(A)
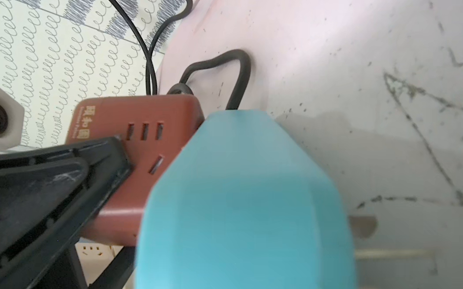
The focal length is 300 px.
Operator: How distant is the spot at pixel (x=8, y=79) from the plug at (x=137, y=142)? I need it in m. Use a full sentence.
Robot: A straight line from the plug at (x=137, y=142) to the spot at pixel (x=8, y=79) would be 0.535 m long.
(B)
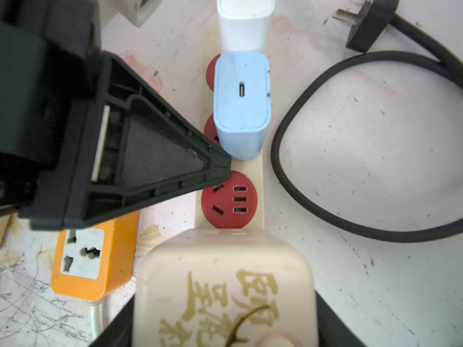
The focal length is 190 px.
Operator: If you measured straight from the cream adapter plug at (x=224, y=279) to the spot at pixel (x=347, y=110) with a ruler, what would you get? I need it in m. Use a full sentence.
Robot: The distance of the cream adapter plug at (x=224, y=279) from the spot at pixel (x=347, y=110) is about 0.172 m.
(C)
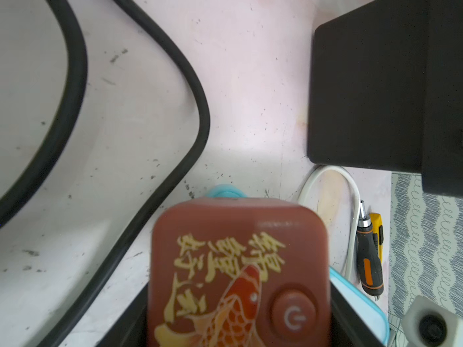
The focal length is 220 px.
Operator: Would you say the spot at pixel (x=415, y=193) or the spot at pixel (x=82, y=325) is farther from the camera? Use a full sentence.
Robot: Between the spot at pixel (x=415, y=193) and the spot at pixel (x=82, y=325), the more distant from the lens is the spot at pixel (x=415, y=193).
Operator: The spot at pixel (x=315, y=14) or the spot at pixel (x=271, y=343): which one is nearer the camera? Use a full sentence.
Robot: The nearer to the camera, of the spot at pixel (x=315, y=14) and the spot at pixel (x=271, y=343), is the spot at pixel (x=271, y=343).
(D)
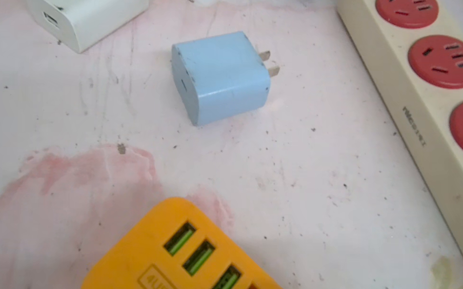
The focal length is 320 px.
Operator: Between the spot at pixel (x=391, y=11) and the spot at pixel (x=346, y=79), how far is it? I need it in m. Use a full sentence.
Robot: The spot at pixel (x=346, y=79) and the spot at pixel (x=391, y=11) are 0.045 m apart.
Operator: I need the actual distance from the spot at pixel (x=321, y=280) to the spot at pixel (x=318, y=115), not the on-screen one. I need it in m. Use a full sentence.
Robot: The actual distance between the spot at pixel (x=321, y=280) and the spot at pixel (x=318, y=115) is close to 0.087 m.
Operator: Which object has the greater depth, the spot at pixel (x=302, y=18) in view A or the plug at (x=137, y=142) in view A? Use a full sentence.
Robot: Of the spot at pixel (x=302, y=18) in view A and the plug at (x=137, y=142) in view A, the camera is farther from the spot at pixel (x=302, y=18) in view A.
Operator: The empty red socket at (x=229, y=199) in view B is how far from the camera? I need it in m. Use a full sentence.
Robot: Relative to the camera, the empty red socket at (x=229, y=199) in view B sits at a depth of 0.129 m.
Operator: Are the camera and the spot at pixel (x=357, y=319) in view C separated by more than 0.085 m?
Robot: no
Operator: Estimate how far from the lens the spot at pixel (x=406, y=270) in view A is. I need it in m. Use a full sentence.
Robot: Along the camera's viewing axis, the spot at pixel (x=406, y=270) in view A is 0.095 m out.
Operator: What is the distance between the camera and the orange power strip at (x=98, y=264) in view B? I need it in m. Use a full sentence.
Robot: The image puts the orange power strip at (x=98, y=264) in view B at a depth of 0.144 m.
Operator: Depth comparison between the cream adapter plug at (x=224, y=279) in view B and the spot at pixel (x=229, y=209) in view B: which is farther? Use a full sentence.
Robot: From the camera's viewpoint, the farther of the cream adapter plug at (x=224, y=279) in view B and the spot at pixel (x=229, y=209) in view B is the spot at pixel (x=229, y=209) in view B.
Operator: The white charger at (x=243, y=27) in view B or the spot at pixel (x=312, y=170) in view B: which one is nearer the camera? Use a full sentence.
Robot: Of the two, the white charger at (x=243, y=27) in view B and the spot at pixel (x=312, y=170) in view B, the one nearest the camera is the white charger at (x=243, y=27) in view B.
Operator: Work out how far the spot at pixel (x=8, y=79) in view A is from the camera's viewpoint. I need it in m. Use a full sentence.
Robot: The distance between the lens and the spot at pixel (x=8, y=79) in view A is 0.516 m.
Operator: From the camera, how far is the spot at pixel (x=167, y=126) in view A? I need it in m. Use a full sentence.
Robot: The scene depth at the spot at pixel (x=167, y=126) in view A is 0.125 m.
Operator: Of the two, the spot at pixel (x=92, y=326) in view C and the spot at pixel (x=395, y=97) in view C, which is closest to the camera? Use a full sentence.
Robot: Measured from the camera, the closer of the spot at pixel (x=92, y=326) in view C and the spot at pixel (x=395, y=97) in view C is the spot at pixel (x=92, y=326) in view C.
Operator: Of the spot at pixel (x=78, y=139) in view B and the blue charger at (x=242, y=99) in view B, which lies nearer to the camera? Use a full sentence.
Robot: Weighing the spot at pixel (x=78, y=139) in view B against the blue charger at (x=242, y=99) in view B for camera distance, the nearer is the spot at pixel (x=78, y=139) in view B.
